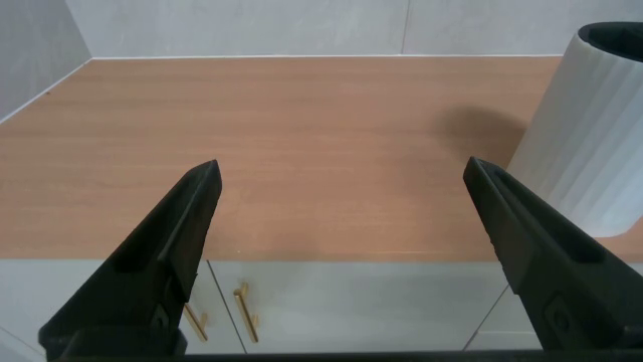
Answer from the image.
What's the difference between how far the point at (61, 67) is and how far the holder near (593, 131) is from the camera?
[A] 26.9 cm [B] 38.0 cm

B

Is the point at (491, 338) nearer the camera than the point at (194, 67) is?
[A] No [B] Yes

B

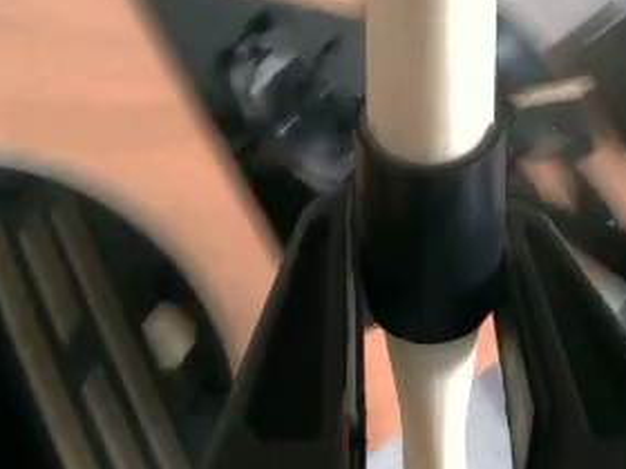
What's the difference between how far the point at (253, 101) is and how far the point at (235, 226) is from the camera?
[A] 11.2 cm [B] 18.4 cm

A

Is the point at (39, 5) nearer the camera than the point at (204, 405) is?
[A] Yes [B] No

B

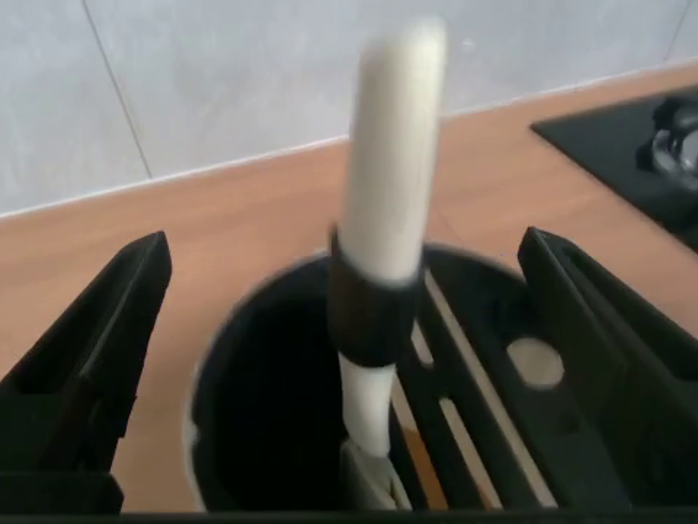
What's the difference between how far the point at (466, 114) is and how far the point at (176, 334) is from the camera?
[A] 32.2 cm [B] 15.3 cm

A

Is the point at (620, 117) nearer the camera than the point at (514, 204) is?
[A] No [B] Yes

A

